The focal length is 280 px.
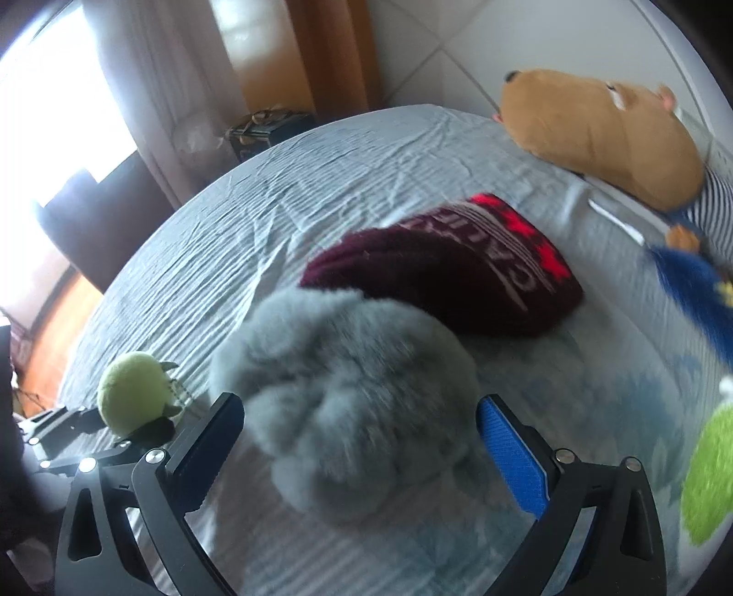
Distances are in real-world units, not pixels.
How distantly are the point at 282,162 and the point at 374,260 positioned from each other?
0.329 m

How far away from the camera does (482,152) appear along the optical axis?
0.310 meters

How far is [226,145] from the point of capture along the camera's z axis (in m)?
0.855

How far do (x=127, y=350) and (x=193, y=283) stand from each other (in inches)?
4.40

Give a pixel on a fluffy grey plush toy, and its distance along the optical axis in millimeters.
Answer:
(347,394), 110 millimeters

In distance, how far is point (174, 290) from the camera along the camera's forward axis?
26.0 centimetres

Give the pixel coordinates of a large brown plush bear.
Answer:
(604, 133)

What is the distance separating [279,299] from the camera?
0.451 ft

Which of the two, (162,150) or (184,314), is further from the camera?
(162,150)

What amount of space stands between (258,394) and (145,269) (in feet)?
1.033

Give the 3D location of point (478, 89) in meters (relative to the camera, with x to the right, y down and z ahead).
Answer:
(0.240, -0.451, 0.403)

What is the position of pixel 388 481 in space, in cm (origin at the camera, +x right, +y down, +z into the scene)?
(1.2, 7.3, 10.5)

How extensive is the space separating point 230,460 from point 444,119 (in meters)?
0.541

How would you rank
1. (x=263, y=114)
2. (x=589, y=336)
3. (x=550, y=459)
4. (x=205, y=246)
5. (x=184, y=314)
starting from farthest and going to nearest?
(x=263, y=114), (x=205, y=246), (x=184, y=314), (x=589, y=336), (x=550, y=459)

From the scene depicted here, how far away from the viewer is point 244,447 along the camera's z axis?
0.534ft

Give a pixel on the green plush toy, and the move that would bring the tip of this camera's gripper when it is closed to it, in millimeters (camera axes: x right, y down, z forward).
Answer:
(133, 394), offset (-150, 18, 6)

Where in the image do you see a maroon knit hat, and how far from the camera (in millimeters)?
(449, 274), 141 millimeters

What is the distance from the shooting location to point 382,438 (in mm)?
104

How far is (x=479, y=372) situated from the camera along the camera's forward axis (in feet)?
0.548

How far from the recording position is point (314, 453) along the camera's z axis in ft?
0.349

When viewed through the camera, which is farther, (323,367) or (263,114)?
(263,114)
